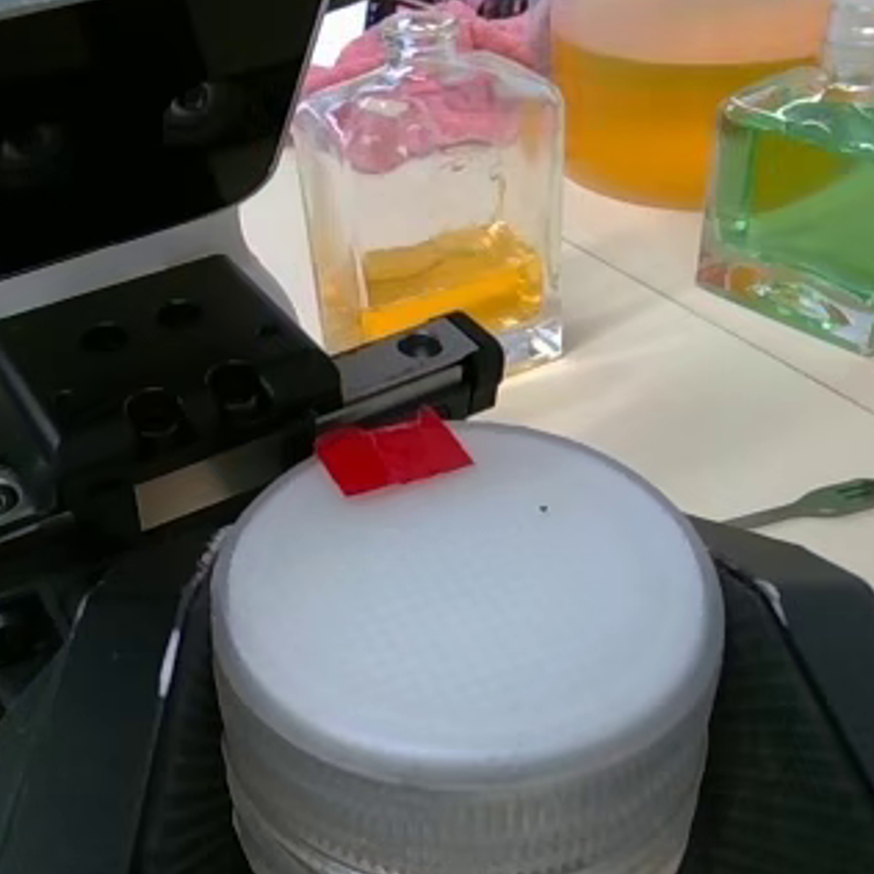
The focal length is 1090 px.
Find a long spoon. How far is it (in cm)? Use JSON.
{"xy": [806, 504], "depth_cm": 36.1}
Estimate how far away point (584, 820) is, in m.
0.07
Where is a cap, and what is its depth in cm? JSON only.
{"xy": [471, 626], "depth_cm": 7.5}
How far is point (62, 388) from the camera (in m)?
0.12
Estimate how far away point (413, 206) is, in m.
0.40
